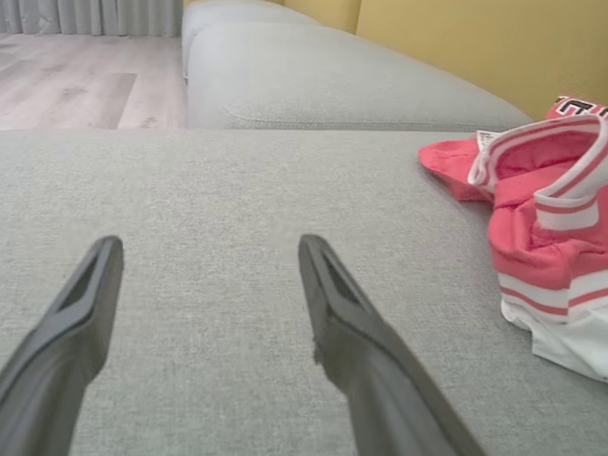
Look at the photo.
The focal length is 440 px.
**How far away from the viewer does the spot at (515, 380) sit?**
Maybe 0.229 meters.

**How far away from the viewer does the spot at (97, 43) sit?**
Maybe 2.942 meters.

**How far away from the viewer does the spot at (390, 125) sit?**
Maybe 0.714 meters.

